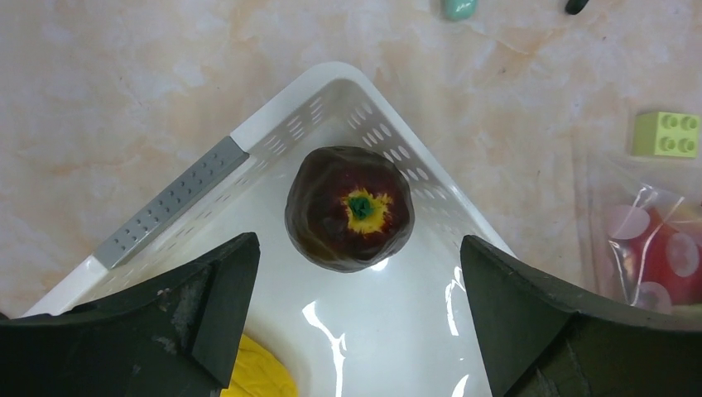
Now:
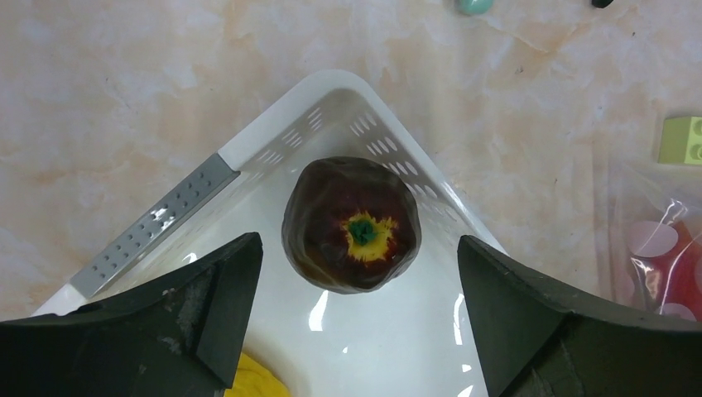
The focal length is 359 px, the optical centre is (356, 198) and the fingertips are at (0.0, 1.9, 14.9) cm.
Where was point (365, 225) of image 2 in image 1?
[363, 201]
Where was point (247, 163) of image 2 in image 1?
[255, 146]
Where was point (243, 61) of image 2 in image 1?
[247, 62]
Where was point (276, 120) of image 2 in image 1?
[280, 108]
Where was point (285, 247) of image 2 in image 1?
[288, 227]
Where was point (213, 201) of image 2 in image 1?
[221, 185]
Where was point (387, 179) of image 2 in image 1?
[383, 163]
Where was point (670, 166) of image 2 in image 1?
[642, 158]
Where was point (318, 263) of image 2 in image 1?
[320, 237]
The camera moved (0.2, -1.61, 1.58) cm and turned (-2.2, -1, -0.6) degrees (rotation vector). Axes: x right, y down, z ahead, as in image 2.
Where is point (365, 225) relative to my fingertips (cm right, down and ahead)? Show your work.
Match in image 1: (363, 201)
Lens distortion: small
With the camera's turn undone = (363, 201) rotated by (2.2, 1, 0.6) degrees = (369, 187)
Disparity in y = 187 - 225 = -38 px
Pixels from centre = 187 - 198 = -11 px
Depth = (focal length * move down - pixels from centre * move ahead) / disparity = (359 * (-1.61) - (-11) * 1.58) / (-38) = (-577.99 - (-17.38)) / (-38) = -560.61 / (-38) = 14.8 cm
Right of the camera = (x - centre x) * depth / focal length = (365 - 356) * 14.8 / 359 = 0.4 cm
Down from the camera = (y - centre y) * depth / focal length = (225 - 198) * 14.8 / 359 = 1.1 cm
Offset = (right, down, depth) - fingertips = (0.4, 1.1, 14.8) - (0.0, 1.9, 14.9) = (0.4, -0.8, -0.1) cm
Between the fingers? maybe
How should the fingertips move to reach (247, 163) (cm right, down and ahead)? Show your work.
Match in image 1: (255, 146)
Lens distortion: small
With the camera's turn undone = (255, 146) rotated by (2.2, 1, 0.6) degrees = (262, 131)
Disparity in y = 131 - 163 = -32 px
Pixels from centre = 131 - 198 = -67 px
Depth = (focal length * move down - pixels from centre * move ahead) / disparity = (359 * (-1.61) - (-67) * 1.58) / (-32) = (-577.99 - (-105.86)) / (-32) = -472.13 / (-32) = 14.8 cm
Right of the camera = (x - centre x) * depth / focal length = (247 - 356) * 14.8 / 359 = -4.5 cm
Down from the camera = (y - centre y) * depth / focal length = (163 - 198) * 14.8 / 359 = -1.4 cm
Offset = (right, down, depth) - fingertips = (-4.5, -1.4, 14.8) - (0.0, 1.9, 14.9) = (-4.5, -3.3, -0.1) cm
Between the fingers? no
